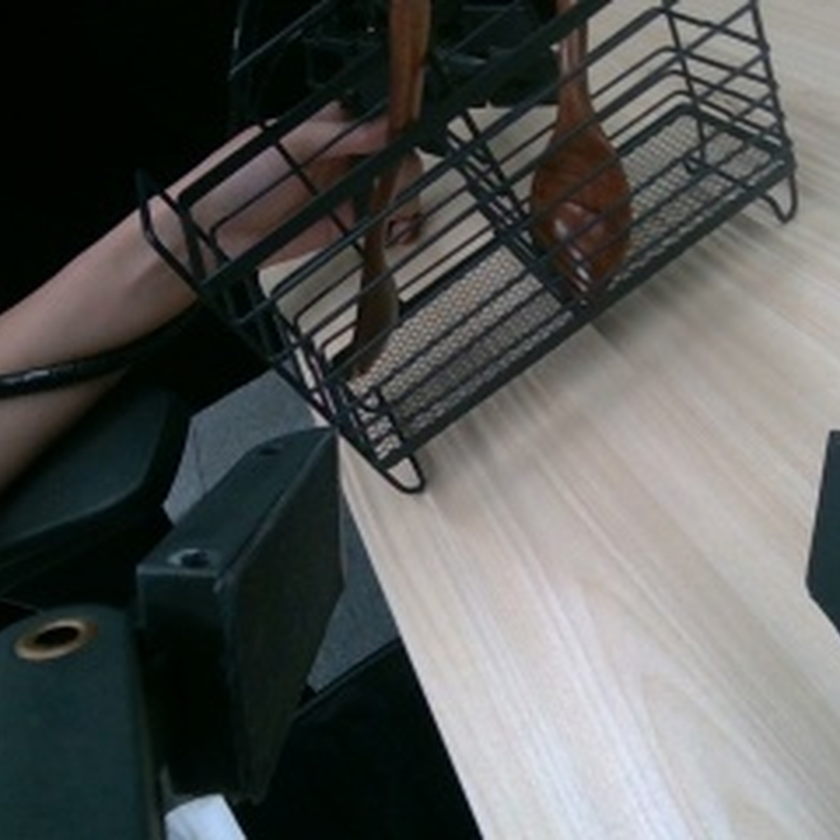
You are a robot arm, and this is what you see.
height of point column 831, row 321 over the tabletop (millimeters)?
about 0 millimetres
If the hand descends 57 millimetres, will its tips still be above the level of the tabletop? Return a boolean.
true
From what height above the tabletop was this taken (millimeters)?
about 226 millimetres
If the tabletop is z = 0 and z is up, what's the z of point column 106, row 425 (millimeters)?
about 41 millimetres
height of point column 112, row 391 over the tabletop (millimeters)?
about 42 millimetres
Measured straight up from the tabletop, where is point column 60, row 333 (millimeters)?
about 82 millimetres
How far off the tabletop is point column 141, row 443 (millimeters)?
about 36 millimetres
